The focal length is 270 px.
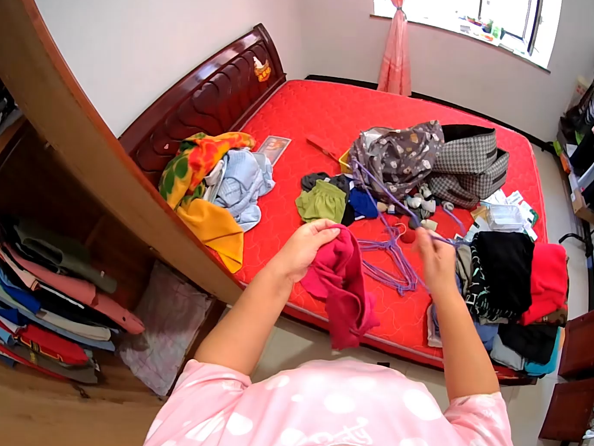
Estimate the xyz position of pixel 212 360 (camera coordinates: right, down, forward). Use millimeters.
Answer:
(-135, 216, 364)

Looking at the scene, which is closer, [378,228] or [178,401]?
[178,401]

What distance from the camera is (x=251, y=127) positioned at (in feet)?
6.009

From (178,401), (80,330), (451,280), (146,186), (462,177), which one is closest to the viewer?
(178,401)

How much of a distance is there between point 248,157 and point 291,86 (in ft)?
3.421

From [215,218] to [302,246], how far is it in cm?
95.9

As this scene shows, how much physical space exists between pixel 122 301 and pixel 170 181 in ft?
2.464

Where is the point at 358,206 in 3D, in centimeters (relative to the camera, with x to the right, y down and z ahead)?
(30.4, -8.4, 129.3)

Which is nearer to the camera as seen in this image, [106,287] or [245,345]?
[245,345]

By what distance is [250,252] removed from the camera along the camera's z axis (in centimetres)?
134.1

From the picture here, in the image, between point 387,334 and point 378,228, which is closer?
point 387,334

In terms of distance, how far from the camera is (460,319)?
1.123 ft

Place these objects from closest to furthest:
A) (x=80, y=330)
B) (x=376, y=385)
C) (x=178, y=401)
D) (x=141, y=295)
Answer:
1. (x=178, y=401)
2. (x=376, y=385)
3. (x=80, y=330)
4. (x=141, y=295)

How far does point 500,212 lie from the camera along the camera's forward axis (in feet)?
3.699

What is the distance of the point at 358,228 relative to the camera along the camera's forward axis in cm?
130.2

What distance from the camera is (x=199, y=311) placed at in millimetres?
1453

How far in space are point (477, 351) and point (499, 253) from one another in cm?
58.8

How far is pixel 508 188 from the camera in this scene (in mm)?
1289

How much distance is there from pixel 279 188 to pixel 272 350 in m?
1.089

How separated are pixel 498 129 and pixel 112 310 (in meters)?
2.609

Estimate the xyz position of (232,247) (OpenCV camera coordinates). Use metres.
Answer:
(-0.335, 0.127, 1.339)

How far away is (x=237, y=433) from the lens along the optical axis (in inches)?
7.94

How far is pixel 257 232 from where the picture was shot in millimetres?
1381
